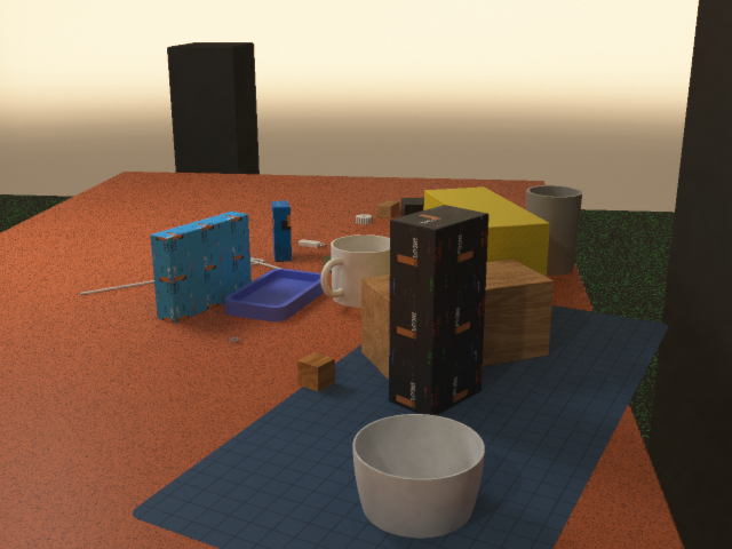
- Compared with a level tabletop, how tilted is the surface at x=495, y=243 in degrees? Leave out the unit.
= 90
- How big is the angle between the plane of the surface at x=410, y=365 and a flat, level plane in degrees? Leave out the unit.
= 90
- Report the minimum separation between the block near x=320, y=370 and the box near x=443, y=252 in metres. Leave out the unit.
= 0.076
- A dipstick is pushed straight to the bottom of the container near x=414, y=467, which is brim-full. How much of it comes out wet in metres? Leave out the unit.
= 0.055
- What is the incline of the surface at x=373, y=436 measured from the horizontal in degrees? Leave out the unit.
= 87
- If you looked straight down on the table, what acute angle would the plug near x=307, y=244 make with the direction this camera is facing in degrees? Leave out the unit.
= 66
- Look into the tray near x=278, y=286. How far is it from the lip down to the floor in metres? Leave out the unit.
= 0.013
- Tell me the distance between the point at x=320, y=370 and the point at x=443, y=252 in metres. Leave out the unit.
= 0.203
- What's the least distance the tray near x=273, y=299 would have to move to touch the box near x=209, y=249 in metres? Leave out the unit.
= 0.006
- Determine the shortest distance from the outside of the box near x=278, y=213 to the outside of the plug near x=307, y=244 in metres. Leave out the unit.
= 0.046
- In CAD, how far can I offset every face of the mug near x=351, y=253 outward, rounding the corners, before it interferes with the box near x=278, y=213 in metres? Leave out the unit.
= 0.163
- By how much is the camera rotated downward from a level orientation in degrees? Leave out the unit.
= 18
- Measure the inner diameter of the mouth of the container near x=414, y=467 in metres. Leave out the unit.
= 0.105
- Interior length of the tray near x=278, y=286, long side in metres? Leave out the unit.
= 0.143
